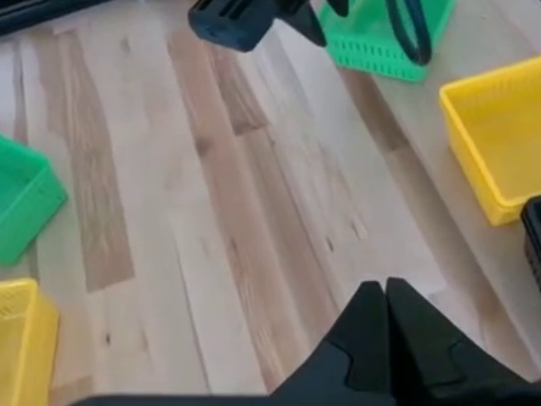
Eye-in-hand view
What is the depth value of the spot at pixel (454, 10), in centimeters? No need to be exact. That's 50 cm.
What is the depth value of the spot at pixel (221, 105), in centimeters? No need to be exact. That's 54 cm.
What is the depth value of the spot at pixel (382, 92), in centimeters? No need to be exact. That's 49 cm.
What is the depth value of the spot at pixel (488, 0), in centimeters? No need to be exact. That's 49 cm.
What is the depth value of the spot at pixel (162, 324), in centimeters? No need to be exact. That's 43 cm.
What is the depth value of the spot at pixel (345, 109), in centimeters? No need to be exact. That's 50 cm.
